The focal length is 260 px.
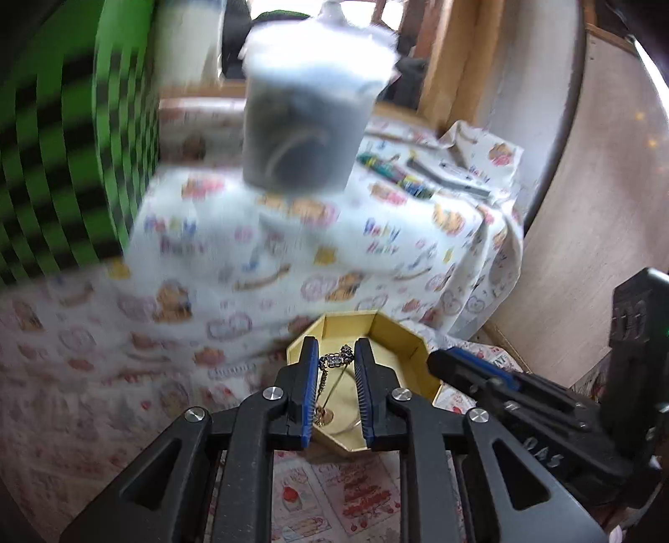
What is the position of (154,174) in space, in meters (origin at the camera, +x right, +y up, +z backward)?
(-0.133, 0.078, -0.146)

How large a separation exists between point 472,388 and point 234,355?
185 millimetres

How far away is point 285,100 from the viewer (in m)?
0.108

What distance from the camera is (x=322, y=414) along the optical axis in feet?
0.611

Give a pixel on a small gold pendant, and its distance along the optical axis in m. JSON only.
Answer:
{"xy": [324, 416], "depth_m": 0.188}

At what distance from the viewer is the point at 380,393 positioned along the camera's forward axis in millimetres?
77

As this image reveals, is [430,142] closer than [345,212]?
No

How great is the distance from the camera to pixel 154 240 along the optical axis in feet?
0.360

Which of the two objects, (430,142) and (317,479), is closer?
(317,479)

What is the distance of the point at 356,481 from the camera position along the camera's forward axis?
0.497ft

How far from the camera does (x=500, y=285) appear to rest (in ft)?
1.035

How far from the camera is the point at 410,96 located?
0.984 ft

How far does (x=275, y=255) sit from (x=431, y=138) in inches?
10.38

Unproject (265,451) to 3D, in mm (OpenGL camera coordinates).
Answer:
(-17, -43, -52)

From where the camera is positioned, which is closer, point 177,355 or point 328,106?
point 328,106

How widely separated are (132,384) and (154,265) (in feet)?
0.440

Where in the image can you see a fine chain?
(323, 386)

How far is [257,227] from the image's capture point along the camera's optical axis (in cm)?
13.6

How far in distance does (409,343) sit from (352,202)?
141 millimetres
